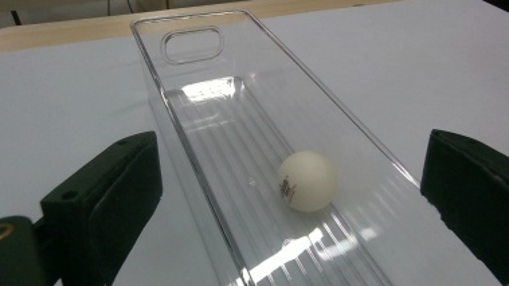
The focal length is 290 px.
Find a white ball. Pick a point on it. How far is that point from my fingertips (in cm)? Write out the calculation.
Where the fingertips would meet: pixel (288, 141), depth: about 11.2 cm
White ball: pixel (306, 180), depth: about 18.1 cm
Ahead = object depth - fingertip depth = 18.1 - 11.2 = 6.9 cm
Right of the fingertips: about 1.8 cm
Down from the fingertips: about 2.8 cm
Total distance = sqrt(ahead^2 + right^2 + down^2) = sqrt(6.9^2 + 1.8^2 + 2.8^2) = 7.7 cm
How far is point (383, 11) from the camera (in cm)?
47.3
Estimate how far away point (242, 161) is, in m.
0.229
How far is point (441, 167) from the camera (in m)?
0.072
